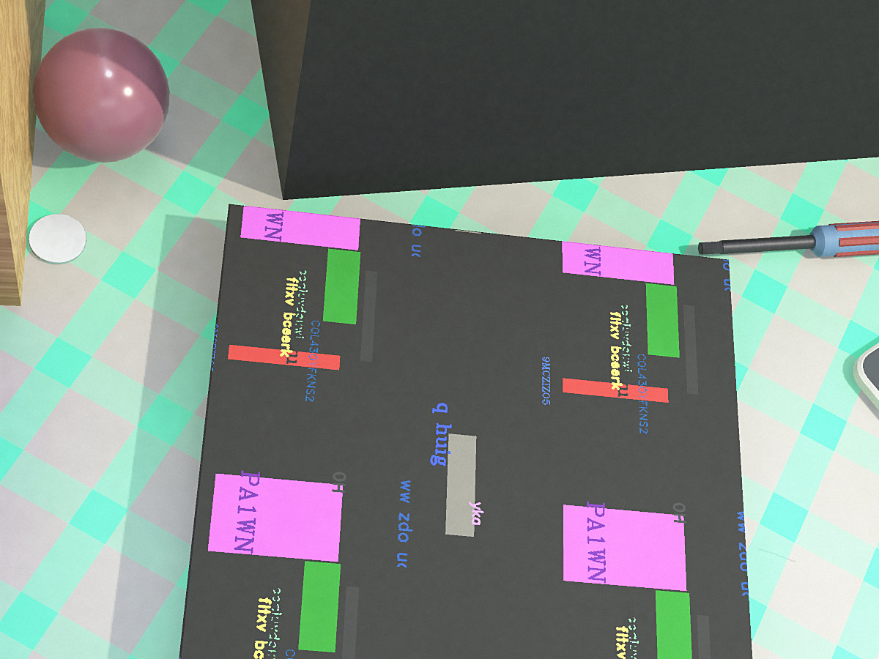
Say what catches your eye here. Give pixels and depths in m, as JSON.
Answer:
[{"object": "ball", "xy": [101, 94], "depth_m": 0.647}]

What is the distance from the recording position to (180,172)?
0.697 metres

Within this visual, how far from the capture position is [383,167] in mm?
690

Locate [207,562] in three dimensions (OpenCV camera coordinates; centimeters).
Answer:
(-8.6, 8.7, 59.3)

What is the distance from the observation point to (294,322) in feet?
2.111

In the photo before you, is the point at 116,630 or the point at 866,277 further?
the point at 866,277

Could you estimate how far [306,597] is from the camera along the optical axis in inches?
23.34

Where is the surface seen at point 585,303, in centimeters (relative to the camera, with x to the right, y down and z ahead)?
(6.2, -1.1, 67.0)

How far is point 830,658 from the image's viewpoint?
25.33 inches

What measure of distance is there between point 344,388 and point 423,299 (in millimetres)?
53

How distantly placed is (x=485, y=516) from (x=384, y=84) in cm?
17.6

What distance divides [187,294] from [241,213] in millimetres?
42

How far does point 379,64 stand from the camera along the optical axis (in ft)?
2.036

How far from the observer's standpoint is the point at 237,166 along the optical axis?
703 millimetres

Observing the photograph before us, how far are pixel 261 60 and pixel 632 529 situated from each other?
0.276 m

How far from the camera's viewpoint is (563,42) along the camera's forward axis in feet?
2.065

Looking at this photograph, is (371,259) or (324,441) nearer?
(324,441)

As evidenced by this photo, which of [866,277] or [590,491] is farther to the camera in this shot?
[866,277]
